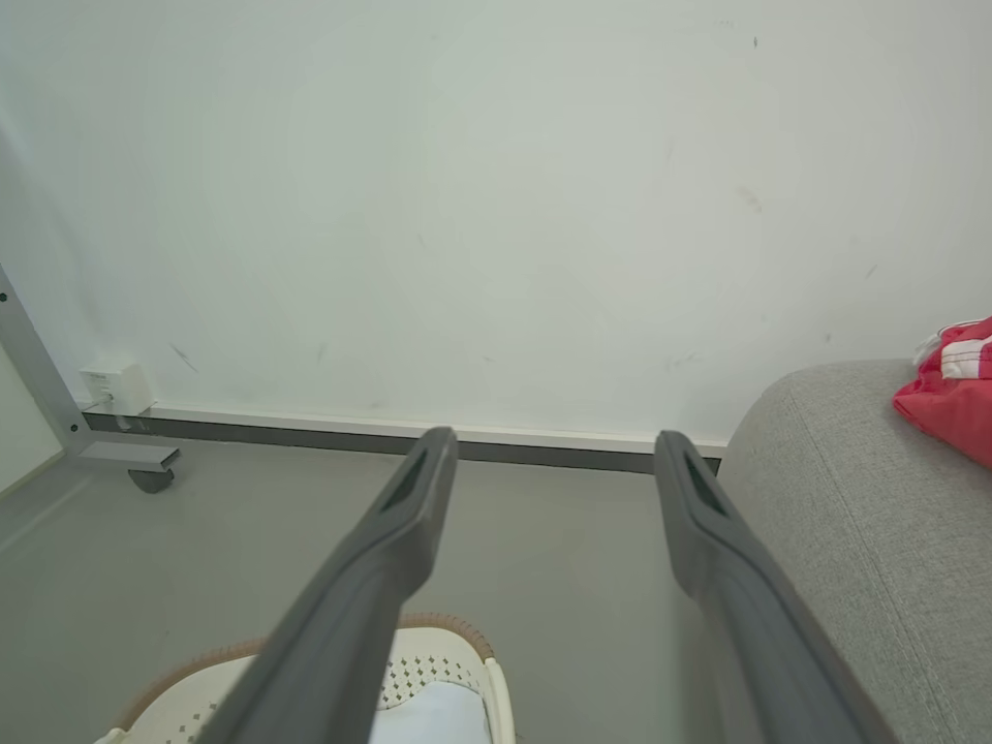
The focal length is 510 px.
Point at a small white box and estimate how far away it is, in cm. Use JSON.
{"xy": [115, 378], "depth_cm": 84.8}
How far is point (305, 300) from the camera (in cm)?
76.4
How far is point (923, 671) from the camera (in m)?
0.227
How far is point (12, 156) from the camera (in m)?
0.704
